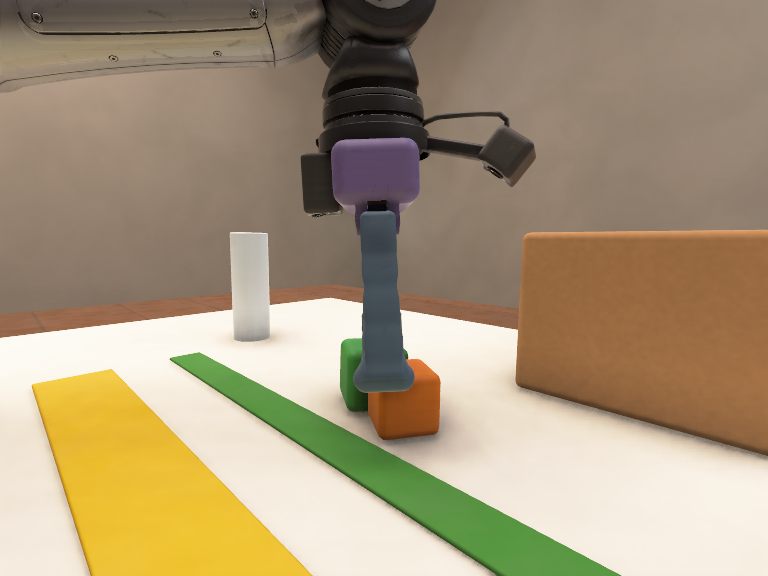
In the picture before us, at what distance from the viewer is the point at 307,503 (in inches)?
6.92

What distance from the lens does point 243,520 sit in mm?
161

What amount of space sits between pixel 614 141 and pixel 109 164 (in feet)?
6.490

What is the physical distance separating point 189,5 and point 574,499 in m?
0.304

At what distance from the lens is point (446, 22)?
6.601 feet

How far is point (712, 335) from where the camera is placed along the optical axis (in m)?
0.229

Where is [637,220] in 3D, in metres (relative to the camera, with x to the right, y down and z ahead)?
(0.999, -0.266, 1.493)

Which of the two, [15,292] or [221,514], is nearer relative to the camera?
[221,514]

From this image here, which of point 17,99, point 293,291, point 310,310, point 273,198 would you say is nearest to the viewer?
point 310,310

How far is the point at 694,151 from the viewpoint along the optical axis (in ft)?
4.458

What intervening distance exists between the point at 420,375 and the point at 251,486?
10.9 cm

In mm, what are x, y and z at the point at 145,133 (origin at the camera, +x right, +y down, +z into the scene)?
(-954, -618, 1516)

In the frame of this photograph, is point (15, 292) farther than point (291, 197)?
No

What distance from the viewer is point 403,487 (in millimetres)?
183

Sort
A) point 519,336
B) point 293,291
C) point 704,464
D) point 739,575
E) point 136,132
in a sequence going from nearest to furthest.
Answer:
1. point 739,575
2. point 704,464
3. point 519,336
4. point 293,291
5. point 136,132

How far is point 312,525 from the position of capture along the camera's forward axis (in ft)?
0.532

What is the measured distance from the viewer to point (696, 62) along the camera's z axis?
1.336 metres

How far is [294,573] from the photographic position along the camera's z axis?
0.135m

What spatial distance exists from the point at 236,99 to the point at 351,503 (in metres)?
1.982

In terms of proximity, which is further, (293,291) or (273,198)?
(273,198)

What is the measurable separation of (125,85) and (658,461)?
6.245 feet

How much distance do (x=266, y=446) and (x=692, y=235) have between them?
28.8cm

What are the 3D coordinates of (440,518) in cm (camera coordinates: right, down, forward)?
(2.4, 9.9, 16.3)
